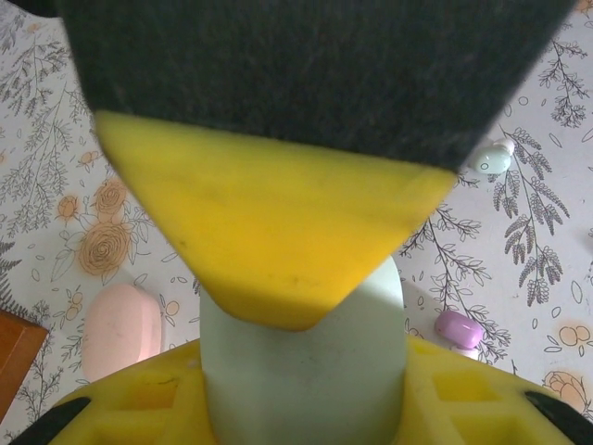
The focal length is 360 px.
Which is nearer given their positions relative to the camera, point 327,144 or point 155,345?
point 327,144

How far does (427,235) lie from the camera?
20.9 cm

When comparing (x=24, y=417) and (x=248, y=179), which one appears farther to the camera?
(x=24, y=417)

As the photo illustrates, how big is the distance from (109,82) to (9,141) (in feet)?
1.302

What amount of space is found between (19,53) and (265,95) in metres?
0.493

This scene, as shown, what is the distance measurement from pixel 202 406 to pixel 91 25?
6.2cm

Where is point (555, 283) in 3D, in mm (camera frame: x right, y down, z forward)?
(132, 31, 185)

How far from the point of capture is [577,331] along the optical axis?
6.87 inches

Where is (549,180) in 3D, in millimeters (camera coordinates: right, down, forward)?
(143, -24, 205)

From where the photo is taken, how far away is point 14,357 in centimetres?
22.7

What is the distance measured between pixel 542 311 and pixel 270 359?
0.568 ft

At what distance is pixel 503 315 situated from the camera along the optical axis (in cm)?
18.5

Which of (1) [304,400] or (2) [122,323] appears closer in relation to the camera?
(1) [304,400]

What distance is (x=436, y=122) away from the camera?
3.0cm

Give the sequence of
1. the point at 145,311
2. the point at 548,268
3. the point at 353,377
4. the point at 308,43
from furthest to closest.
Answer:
1. the point at 145,311
2. the point at 548,268
3. the point at 353,377
4. the point at 308,43

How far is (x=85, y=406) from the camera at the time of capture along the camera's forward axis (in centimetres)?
6.0

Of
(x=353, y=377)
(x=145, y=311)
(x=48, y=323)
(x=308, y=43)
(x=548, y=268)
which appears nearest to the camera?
(x=308, y=43)

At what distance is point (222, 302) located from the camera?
5.4cm

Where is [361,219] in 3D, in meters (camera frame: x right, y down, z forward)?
(0.006, 0.000, 0.034)

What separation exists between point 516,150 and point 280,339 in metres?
0.211

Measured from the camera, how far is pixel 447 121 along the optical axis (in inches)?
1.20

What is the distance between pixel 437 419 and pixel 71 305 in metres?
0.267

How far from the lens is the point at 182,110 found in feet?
0.108
